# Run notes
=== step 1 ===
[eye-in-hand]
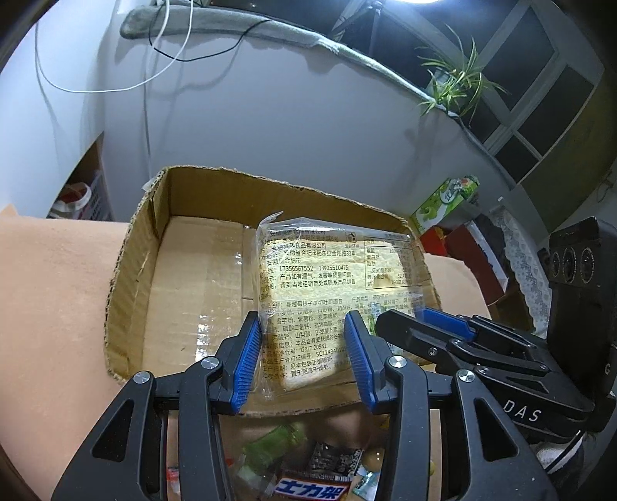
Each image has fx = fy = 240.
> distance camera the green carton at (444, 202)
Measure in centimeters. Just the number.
76
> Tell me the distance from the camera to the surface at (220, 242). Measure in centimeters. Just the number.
21
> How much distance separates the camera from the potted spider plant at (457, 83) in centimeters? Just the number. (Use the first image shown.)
39
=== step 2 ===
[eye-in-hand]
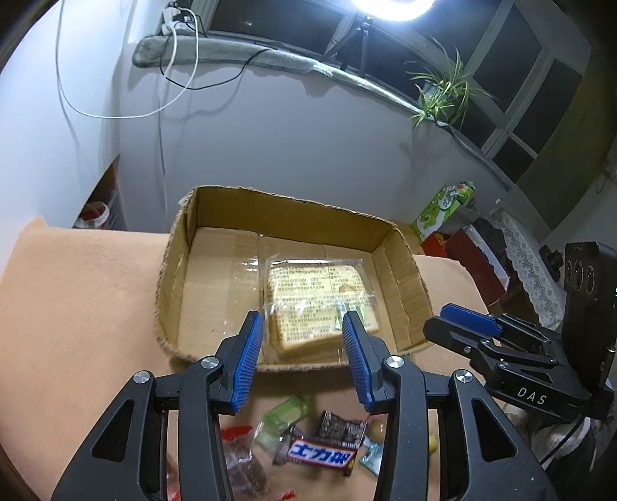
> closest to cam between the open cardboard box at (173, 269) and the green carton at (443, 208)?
open cardboard box
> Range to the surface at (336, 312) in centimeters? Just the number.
22
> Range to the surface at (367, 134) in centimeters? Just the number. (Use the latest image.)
59
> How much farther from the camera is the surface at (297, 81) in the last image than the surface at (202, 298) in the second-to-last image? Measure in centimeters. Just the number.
27
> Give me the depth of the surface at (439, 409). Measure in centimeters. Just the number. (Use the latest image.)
6
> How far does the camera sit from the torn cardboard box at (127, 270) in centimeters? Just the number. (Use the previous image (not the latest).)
12
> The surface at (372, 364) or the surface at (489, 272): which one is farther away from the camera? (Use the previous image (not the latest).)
surface at (489, 272)
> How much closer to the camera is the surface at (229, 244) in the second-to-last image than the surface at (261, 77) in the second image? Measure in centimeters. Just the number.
21
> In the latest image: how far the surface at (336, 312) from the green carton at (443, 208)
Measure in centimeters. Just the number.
81
